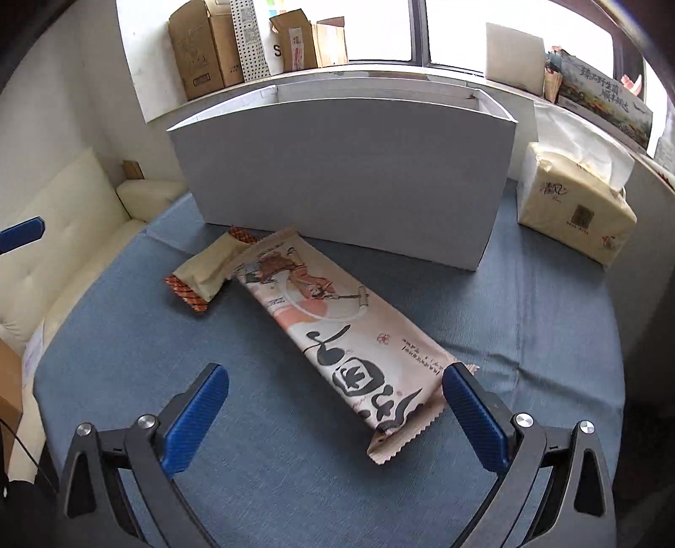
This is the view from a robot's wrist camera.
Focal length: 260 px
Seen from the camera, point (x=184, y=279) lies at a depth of 18.9 cm.
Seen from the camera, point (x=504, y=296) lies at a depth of 16.4 cm.
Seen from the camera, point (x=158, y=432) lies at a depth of 5.8 cm.
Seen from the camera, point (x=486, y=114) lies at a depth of 9.6 cm.
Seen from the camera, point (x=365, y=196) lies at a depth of 17.1 cm.
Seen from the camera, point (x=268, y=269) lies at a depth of 17.2 cm.
